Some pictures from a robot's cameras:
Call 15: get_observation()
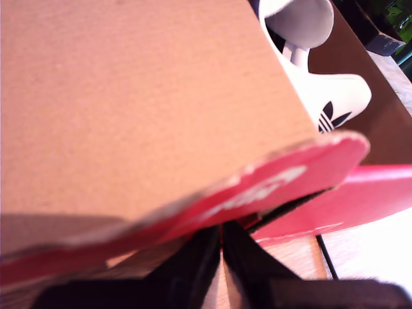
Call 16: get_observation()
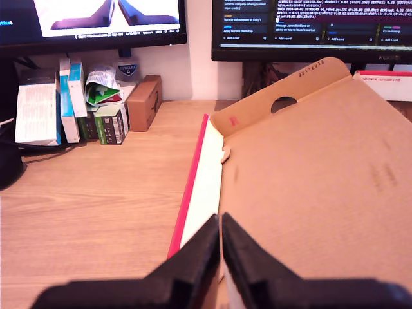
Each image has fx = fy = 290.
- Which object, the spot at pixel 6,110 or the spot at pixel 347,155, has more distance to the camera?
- The spot at pixel 6,110.
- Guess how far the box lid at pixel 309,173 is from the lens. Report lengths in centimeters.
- 28.5 cm.
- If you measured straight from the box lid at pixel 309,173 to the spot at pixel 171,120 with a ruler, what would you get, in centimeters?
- 32.1 cm.
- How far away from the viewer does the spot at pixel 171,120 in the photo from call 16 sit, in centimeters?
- 54.1 cm.
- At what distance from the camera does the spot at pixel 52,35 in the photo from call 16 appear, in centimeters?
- 43.8 cm.
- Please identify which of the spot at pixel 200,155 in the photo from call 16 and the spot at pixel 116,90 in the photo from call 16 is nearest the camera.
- The spot at pixel 200,155 in the photo from call 16.
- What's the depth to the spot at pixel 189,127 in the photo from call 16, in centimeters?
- 51.8 cm.
